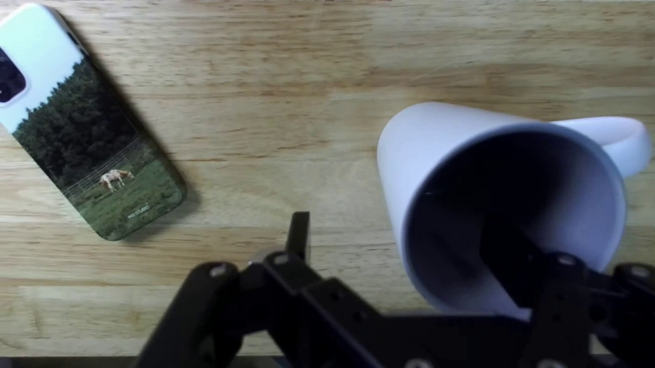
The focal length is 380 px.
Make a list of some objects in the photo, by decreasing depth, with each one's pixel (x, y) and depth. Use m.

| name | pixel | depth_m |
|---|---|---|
| smartphone | [64, 111] | 0.241 |
| white mug | [589, 203] | 0.153 |

